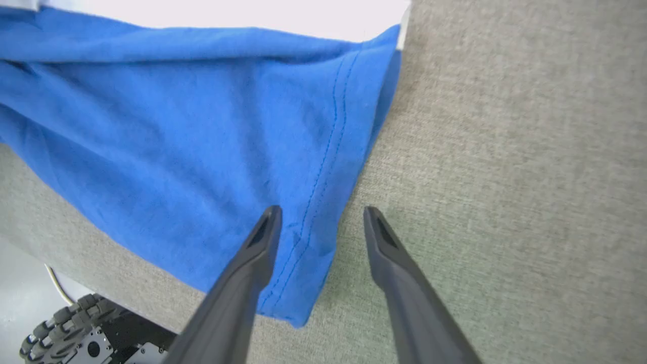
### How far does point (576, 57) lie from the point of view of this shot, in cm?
11.0 cm.

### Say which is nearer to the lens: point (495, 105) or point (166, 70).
point (495, 105)

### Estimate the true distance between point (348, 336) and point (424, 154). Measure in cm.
approx 9.9 cm

